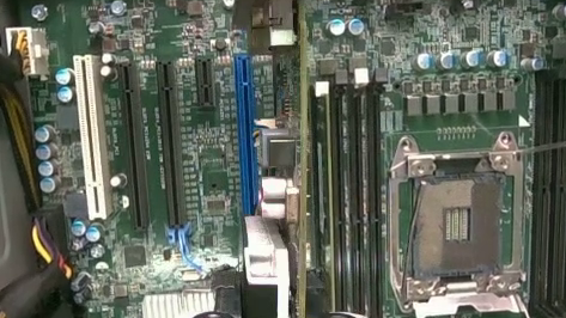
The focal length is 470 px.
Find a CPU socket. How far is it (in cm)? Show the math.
Location: (456, 244)
Opposite edges: (454, 152), (456, 311)
Size in pixels = sqrt((456 - 454)**2 + (311 - 152)**2) = 159 px
True size ~ 8.9 cm
Distance from the camera = focal length * true size / size in pixels = 470 * 8.9 / 159 = 26.3 cm
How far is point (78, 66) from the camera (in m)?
0.238
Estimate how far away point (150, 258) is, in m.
0.264
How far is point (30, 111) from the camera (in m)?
0.253
